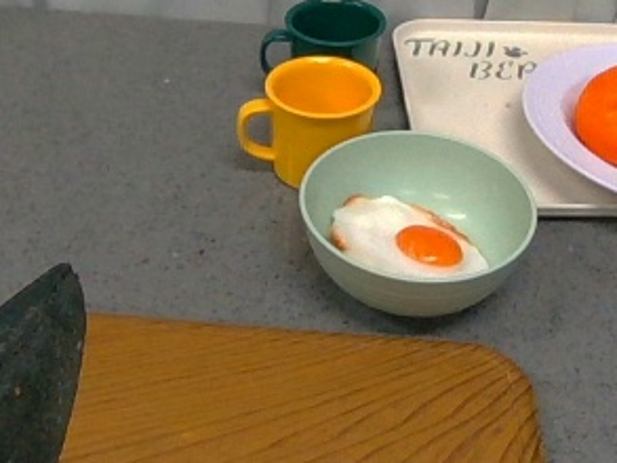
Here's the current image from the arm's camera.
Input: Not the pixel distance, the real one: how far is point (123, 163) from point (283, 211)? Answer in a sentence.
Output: My estimate is 4.9 in.
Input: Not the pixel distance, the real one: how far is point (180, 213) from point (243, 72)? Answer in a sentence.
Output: My estimate is 7.6 in.
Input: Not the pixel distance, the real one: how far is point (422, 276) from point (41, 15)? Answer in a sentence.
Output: My estimate is 19.5 in.
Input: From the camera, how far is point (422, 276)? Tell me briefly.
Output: About 18.5 in.
